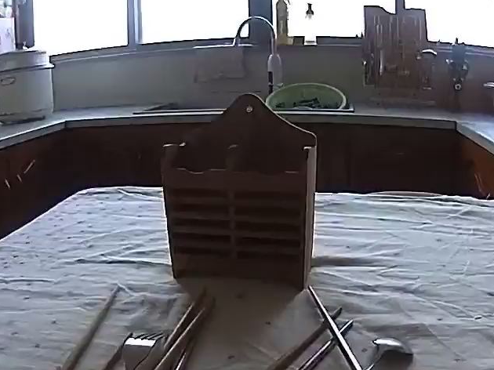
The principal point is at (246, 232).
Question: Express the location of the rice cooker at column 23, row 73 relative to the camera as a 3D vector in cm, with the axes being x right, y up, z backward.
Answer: (-95.2, 69.6, -170.3)

